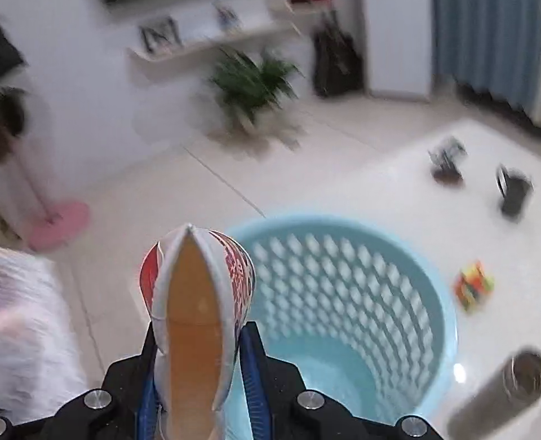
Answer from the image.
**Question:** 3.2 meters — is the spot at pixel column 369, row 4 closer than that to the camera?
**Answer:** Yes

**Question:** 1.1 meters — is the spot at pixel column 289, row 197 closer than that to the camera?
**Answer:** No

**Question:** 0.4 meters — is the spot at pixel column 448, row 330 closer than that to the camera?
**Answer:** Yes

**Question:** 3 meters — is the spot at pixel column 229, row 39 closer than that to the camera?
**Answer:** Yes

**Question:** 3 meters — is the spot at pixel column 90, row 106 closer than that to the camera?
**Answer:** Yes

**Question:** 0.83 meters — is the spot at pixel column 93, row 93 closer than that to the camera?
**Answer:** No

